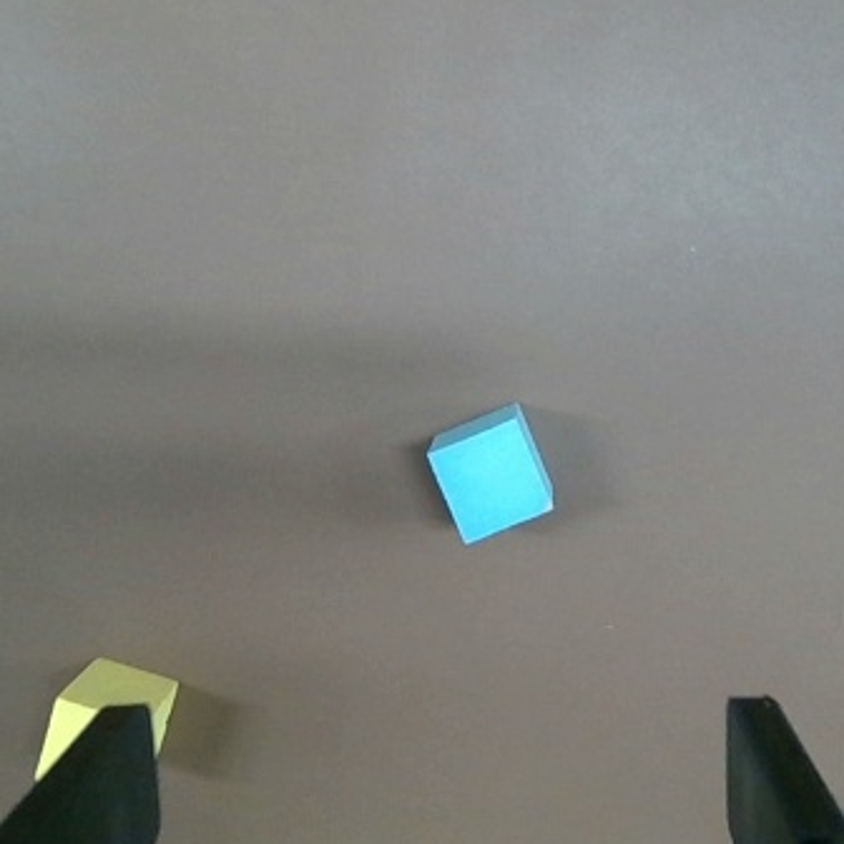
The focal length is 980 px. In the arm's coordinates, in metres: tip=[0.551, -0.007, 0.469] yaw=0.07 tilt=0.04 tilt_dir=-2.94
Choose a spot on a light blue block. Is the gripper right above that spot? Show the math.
Light blue block: pixel (488, 465)
Spot straight below the gripper: (516, 358)
Gap right in the image ≈ -0.015 m
Gap up in the image ≈ -0.058 m
Image right, in the arm's axes = (cos(yaw), sin(yaw)) = (cos(0.07), sin(0.07)) = (0.998, 0.070)
Image up, in the arm's axes = (-sin(yaw), cos(yaw)) = (-0.070, 0.998)
Move = gap right × image right + gap up × image up = -0.015 × (0.998, 0.070) + (-0.058) × (-0.070, 0.998) = (-0.011, -0.059) m
Target = tip + move = (0.551, -0.007) + (-0.011, -0.059) = (0.540, -0.066) m
Length of the move = √((-0.011)² + (-0.059)²) = 0.060 m
Lined up (within 0.02 m)? 0.060 ≥ 0.02, so no
